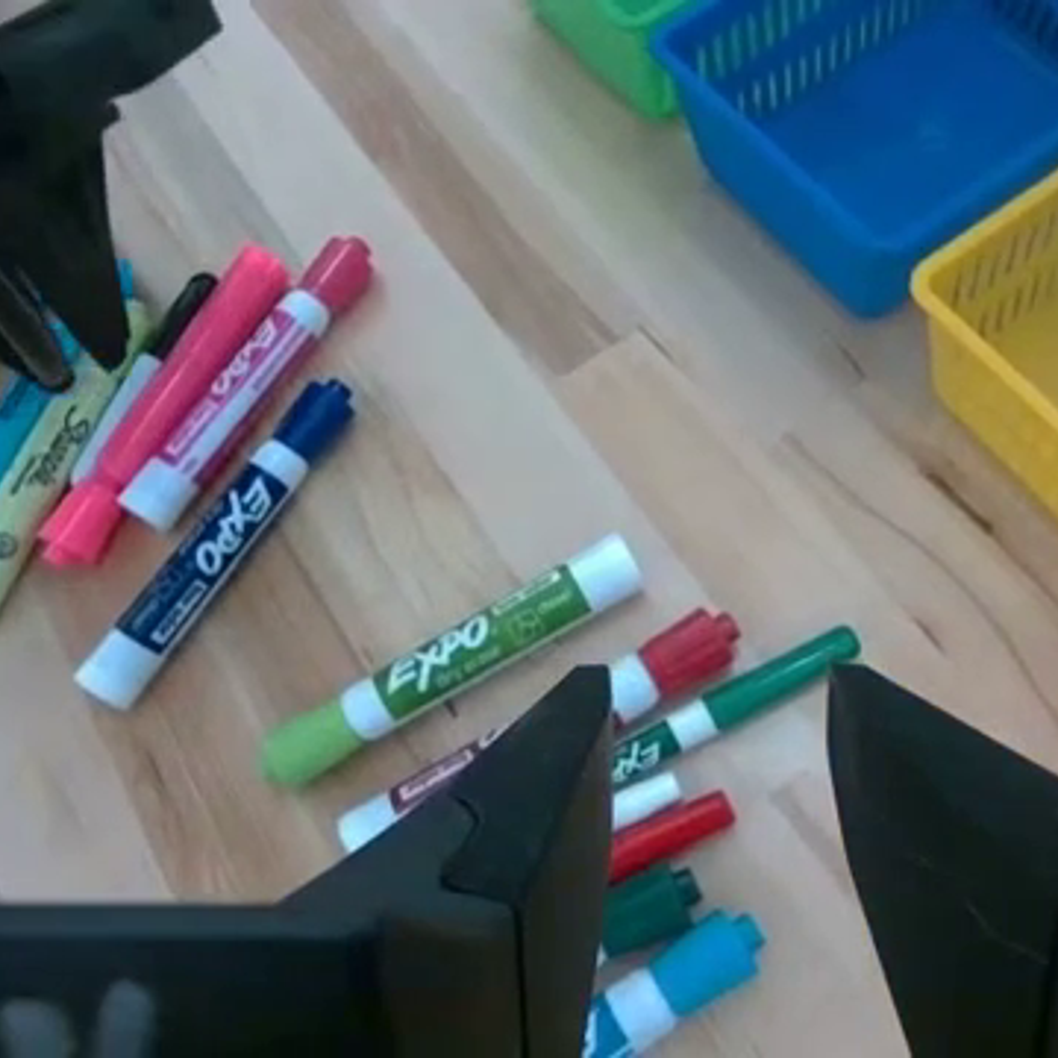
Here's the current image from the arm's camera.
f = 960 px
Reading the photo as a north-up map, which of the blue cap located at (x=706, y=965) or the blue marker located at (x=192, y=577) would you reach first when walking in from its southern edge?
The blue cap.
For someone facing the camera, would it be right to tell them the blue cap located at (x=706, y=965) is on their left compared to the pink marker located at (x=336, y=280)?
Yes.
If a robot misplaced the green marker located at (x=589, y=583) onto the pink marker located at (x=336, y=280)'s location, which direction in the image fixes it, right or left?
Right.
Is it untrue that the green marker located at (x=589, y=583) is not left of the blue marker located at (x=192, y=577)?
No.
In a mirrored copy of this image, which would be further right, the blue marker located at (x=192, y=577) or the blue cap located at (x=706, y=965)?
The blue marker.
